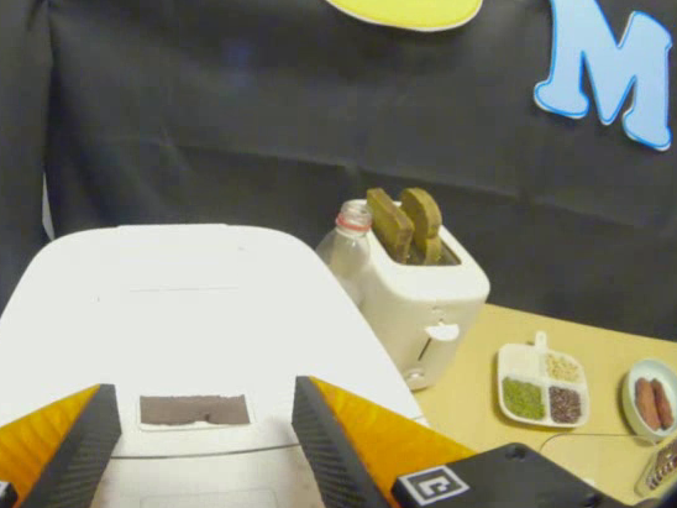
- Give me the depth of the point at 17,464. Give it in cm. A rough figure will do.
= 7
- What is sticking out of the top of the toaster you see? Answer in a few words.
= Two slices of bread
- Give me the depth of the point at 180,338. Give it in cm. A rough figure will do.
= 22
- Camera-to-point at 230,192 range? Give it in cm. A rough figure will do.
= 74
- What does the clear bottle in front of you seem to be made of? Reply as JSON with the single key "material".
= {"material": "plastic"}
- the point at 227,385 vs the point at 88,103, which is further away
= point at 88,103
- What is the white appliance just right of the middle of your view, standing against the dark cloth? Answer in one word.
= Toaster
